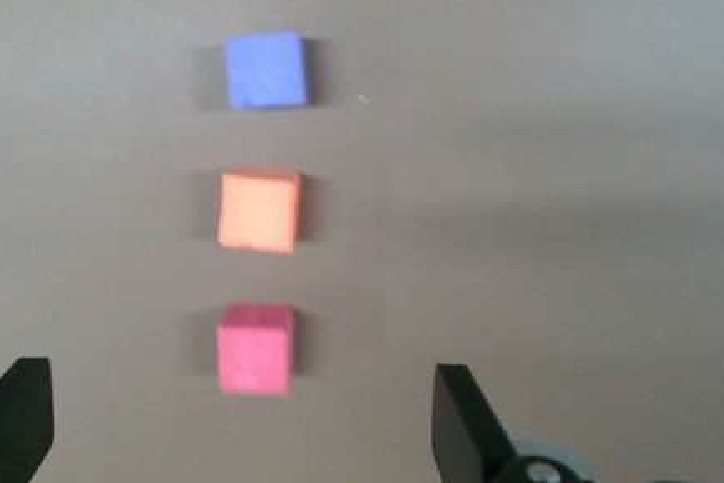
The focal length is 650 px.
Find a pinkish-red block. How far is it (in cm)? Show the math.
Location: (254, 333)
Opposite edges: (253, 393), (256, 303)
Size in pixels = √((256 - 253)² + (393 - 303)²) = 90 px
Real size ≈ 8.1 cm
Depth = focal length · real size / size in pixels = 650 · 8.1 / 90 = 58.5 cm
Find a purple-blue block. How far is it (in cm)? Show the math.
Location: (266, 64)
Opposite edges: (228, 74), (305, 68)
Size in pixels = √((305 - 228)² + (74 - 68)²) = 77 px
Real size ≈ 6.3 cm
Depth = focal length · real size / size in pixels = 650 · 6.3 / 77 = 53.2 cm
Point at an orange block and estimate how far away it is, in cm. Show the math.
Location: (258, 208)
Opposite edges: (220, 207), (297, 213)
Size in pixels = √((297 - 220)² + (213 - 207)²) = 77 px
Real size ≈ 6.6 cm
Depth = focal length · real size / size in pixels = 650 · 6.6 / 77 = 55.7 cm
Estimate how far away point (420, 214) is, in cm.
59.8
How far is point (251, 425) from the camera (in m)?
0.636
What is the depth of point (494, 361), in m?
0.607
